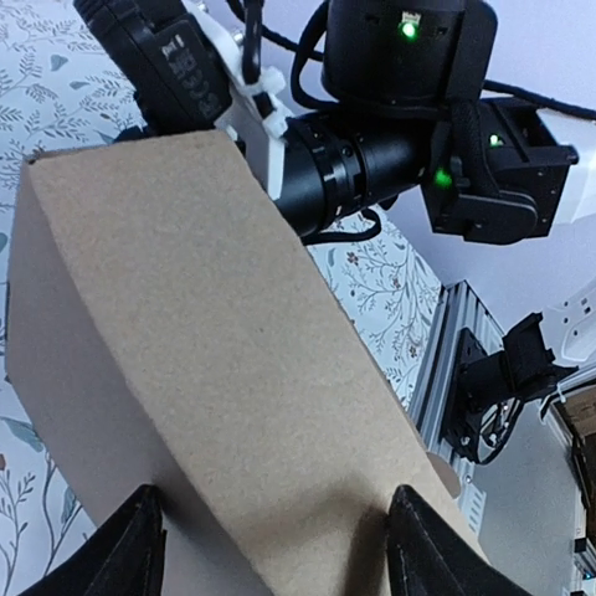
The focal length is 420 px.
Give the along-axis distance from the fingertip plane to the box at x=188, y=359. 11 millimetres
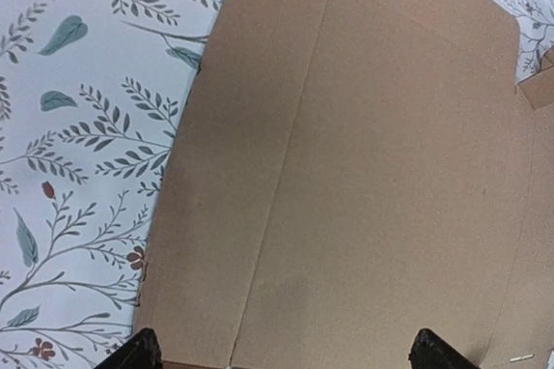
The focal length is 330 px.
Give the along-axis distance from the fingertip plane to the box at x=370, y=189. 118 millimetres
